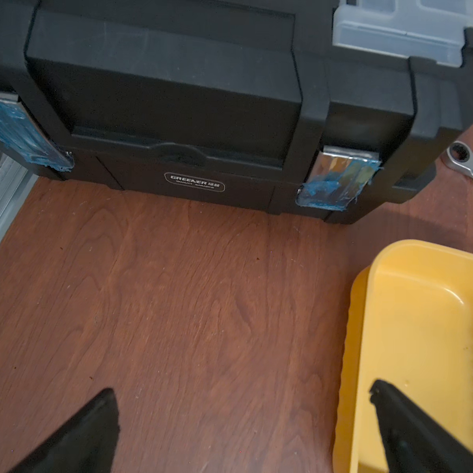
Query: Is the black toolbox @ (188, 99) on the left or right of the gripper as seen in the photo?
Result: left
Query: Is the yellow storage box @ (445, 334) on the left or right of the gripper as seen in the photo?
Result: right
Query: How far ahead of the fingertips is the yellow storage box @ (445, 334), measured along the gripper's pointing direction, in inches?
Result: about 6.1 inches
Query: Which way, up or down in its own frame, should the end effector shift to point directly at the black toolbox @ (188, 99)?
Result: up
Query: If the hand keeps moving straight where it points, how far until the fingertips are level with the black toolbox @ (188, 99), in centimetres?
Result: about 12.9 centimetres
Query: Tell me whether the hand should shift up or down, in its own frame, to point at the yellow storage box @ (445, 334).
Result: down
